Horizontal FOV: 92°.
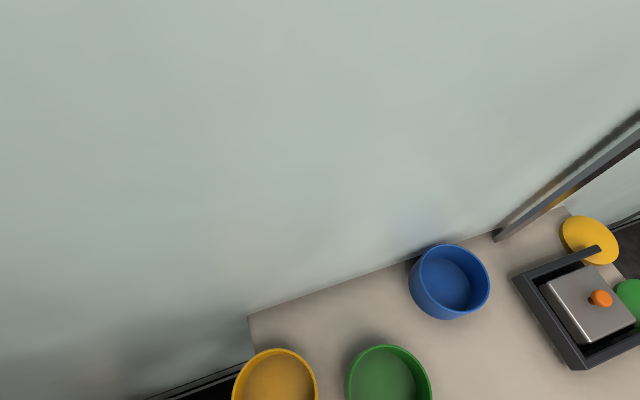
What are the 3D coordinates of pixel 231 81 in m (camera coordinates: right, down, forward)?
(-0.035, -0.047, 0.121)

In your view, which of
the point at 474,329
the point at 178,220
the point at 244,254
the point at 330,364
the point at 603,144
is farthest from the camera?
the point at 474,329

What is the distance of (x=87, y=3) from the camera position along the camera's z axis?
3.36 inches

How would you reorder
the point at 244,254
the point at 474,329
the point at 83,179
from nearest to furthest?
the point at 83,179 < the point at 244,254 < the point at 474,329

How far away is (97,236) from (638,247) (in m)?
2.024

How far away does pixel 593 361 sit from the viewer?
1.324ft

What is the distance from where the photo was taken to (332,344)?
43.8 centimetres

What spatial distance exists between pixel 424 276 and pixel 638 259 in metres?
1.557

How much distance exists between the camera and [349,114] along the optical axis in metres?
0.160

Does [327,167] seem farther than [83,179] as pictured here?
Yes

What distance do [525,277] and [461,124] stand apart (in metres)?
0.368

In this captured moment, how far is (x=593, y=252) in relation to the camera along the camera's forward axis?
0.482 meters

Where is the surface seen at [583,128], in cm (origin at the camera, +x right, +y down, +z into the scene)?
(24.4, -6.6, 28.5)

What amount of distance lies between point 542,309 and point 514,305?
0.128 feet

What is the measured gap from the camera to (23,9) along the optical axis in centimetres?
8.2

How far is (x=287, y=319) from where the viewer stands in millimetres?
452

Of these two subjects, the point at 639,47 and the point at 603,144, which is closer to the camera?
the point at 639,47

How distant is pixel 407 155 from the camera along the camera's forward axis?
0.217 meters

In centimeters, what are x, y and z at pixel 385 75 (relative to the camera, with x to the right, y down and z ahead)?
(3.1, -5.9, 14.6)

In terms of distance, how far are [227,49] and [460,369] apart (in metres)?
0.486

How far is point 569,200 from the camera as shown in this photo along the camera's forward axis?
54.7 centimetres

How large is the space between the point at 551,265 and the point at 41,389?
0.745 meters

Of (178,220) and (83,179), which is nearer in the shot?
(83,179)
